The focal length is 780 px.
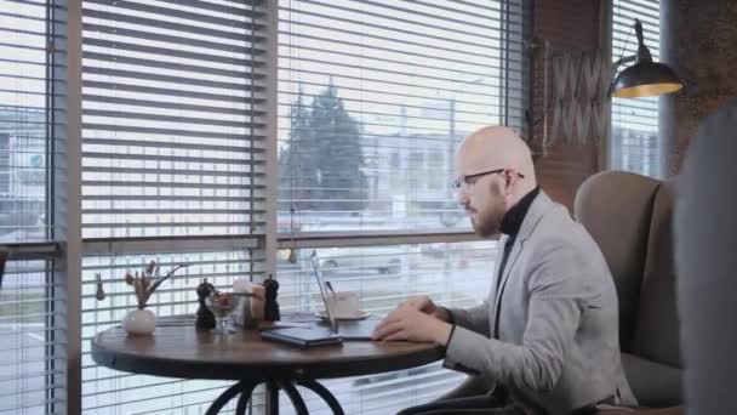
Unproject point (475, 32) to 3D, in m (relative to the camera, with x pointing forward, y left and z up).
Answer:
(4.02, -0.56, 0.91)

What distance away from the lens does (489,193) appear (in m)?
2.29

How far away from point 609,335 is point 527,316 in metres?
0.22

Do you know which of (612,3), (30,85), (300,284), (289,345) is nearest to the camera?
(289,345)

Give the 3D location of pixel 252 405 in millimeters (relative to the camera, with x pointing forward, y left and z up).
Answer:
(3072, 458, -785)

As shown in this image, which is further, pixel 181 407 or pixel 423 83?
pixel 423 83

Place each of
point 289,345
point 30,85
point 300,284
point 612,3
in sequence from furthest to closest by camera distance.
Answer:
point 612,3, point 300,284, point 30,85, point 289,345

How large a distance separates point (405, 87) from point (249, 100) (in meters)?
0.90

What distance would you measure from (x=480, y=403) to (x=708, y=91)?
2.50m

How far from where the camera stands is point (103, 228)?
105 inches

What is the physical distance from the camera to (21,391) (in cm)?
251

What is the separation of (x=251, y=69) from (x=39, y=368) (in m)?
1.33

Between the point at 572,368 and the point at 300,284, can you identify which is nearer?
the point at 572,368

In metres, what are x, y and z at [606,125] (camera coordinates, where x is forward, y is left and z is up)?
(4.55, -1.40, 0.48)

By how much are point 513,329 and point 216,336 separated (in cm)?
83

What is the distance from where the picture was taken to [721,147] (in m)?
0.41

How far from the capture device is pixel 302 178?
127 inches

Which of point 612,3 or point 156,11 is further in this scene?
point 612,3

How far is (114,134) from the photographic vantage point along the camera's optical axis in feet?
8.82

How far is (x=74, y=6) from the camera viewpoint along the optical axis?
2.53 meters

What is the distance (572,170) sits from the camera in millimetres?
4387

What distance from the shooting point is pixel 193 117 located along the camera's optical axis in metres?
2.88

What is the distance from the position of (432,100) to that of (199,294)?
1.86 metres
